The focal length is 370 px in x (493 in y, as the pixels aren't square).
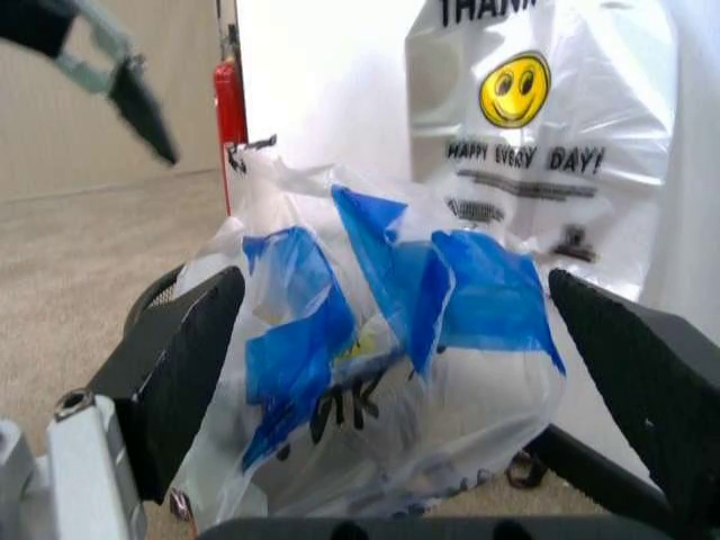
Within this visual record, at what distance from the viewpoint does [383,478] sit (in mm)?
214

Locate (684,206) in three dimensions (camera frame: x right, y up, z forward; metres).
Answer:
(0.311, 0.047, 0.341)

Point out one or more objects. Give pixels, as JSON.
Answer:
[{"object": "crumpled blue-and-clear bag", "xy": [371, 339]}]

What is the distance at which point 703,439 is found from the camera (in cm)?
7.1

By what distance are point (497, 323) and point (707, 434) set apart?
0.436 feet

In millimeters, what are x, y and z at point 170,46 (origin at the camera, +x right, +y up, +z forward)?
(-1042, 952, 2043)

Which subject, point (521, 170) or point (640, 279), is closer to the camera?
point (640, 279)

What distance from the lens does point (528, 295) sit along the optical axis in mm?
203

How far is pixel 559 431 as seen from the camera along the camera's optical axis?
477 millimetres

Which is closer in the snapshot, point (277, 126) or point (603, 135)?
point (603, 135)

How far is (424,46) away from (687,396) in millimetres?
468

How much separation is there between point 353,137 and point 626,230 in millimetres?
464

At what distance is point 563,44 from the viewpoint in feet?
1.163

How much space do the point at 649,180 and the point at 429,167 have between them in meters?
0.276

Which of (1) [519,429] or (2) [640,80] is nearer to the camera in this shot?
(1) [519,429]

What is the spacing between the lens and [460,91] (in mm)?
491

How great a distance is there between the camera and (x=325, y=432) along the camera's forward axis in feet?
0.665

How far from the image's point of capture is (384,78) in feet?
1.980
